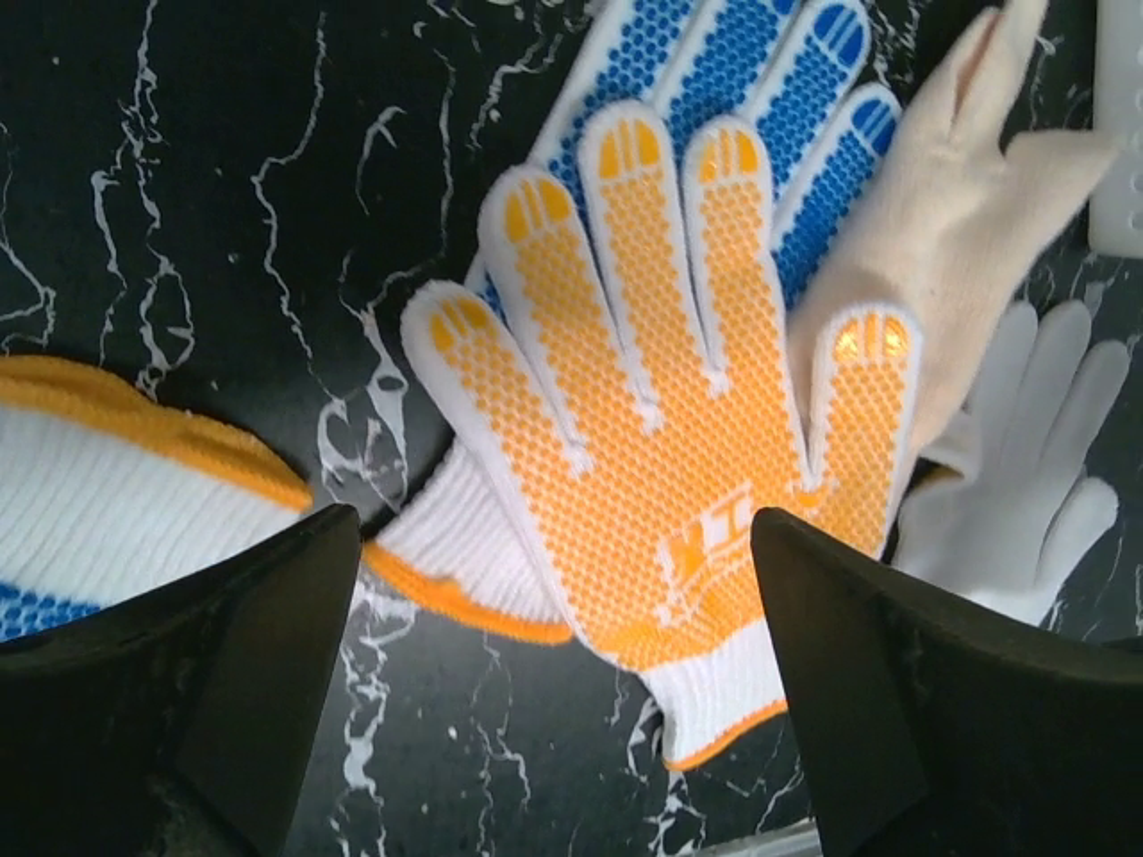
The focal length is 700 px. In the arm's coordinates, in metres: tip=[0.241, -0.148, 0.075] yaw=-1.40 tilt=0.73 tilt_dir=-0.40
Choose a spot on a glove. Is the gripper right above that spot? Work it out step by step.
Glove: at (997, 531)
Where the gripper would land: (478, 458)
Gap right in the image ~ 0.251 m
Gap up in the image ~ -0.072 m
Image right, in the arm's axes = (cos(yaw), sin(yaw)) = (cos(-1.40), sin(-1.40)) = (0.170, -0.985)
Image up, in the arm's axes = (-sin(yaw), cos(yaw)) = (0.985, 0.170)
Move = gap right * image right + gap up * image up = 0.251 * (0.170, -0.985) + (-0.072) * (0.985, 0.170) = (-0.028, -0.259) m
Goal = tip + move = (0.241, -0.148) + (-0.028, -0.259) = (0.213, -0.407) m
Length of the move = sqrt((-0.028)**2 + (-0.259)**2) = 0.261 m
Lined up (within 0.02 m)? 0.261 >= 0.02, so no
